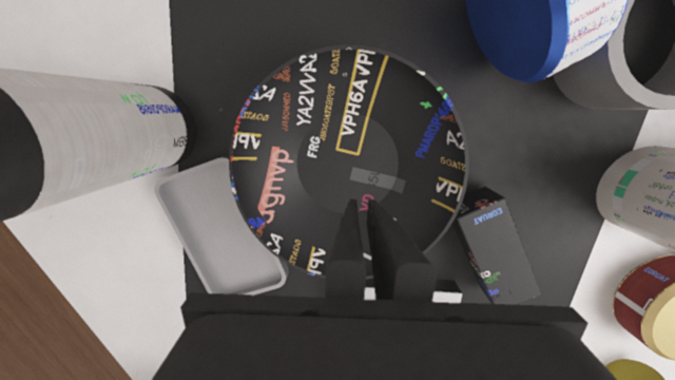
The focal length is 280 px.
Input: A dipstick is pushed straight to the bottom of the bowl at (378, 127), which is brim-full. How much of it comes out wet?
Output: 3.8 cm
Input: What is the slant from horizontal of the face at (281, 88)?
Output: 51 deg
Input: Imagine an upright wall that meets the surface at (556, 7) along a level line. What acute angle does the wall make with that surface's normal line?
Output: 48 deg
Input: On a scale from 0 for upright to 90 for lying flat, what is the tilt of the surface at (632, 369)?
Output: 0 deg
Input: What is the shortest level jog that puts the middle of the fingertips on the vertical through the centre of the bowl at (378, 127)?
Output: 1.1 cm
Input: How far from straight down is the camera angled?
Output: 16 deg
